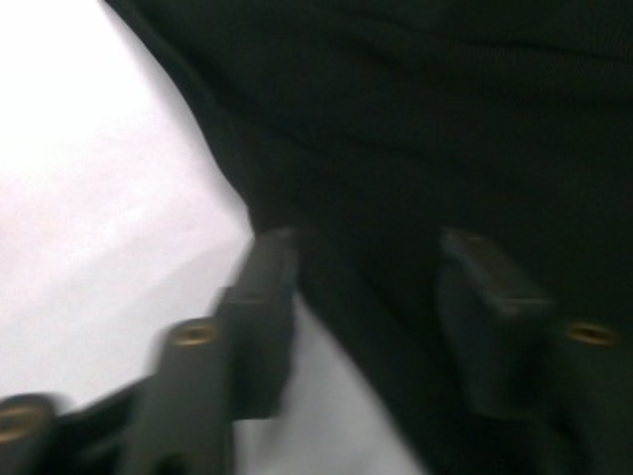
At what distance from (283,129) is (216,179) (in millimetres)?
21

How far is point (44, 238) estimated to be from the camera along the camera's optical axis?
0.114m

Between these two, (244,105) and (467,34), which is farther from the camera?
(467,34)

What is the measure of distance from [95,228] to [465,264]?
94mm

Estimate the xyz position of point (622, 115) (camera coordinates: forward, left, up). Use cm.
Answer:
(12.4, -9.0, 3.6)

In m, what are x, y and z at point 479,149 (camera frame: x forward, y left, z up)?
(0.112, -0.043, 0.023)

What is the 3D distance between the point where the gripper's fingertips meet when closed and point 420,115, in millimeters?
43

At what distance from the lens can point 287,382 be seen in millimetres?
85

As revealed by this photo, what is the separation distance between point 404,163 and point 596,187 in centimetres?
5.1

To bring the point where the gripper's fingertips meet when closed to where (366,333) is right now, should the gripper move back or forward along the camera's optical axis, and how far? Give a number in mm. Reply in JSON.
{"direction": "back", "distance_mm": 21}

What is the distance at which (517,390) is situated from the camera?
0.070 meters

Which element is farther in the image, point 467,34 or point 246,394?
point 467,34

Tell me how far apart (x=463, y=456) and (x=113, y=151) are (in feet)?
0.389

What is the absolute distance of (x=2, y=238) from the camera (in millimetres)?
113

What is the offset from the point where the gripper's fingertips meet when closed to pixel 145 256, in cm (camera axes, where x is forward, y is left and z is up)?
(0.0, 5.7, 0.2)

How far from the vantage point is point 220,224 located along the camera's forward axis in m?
0.109

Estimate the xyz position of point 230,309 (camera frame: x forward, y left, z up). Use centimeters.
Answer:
(6.8, 1.4, -1.1)

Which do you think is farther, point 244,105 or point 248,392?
point 244,105

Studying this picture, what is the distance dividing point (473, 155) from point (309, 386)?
0.233 ft

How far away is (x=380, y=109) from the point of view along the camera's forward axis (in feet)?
0.381

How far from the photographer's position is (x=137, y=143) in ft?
0.413

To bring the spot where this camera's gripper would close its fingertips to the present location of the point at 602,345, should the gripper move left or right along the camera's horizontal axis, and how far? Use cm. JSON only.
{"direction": "right", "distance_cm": 2.8}

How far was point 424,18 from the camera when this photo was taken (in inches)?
5.44

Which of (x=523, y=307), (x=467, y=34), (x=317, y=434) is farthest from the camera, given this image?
(x=467, y=34)

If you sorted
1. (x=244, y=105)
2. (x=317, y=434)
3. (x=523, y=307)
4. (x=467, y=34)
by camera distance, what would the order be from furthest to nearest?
(x=467, y=34)
(x=244, y=105)
(x=317, y=434)
(x=523, y=307)

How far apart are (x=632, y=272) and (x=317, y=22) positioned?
109mm

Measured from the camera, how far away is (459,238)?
89 millimetres
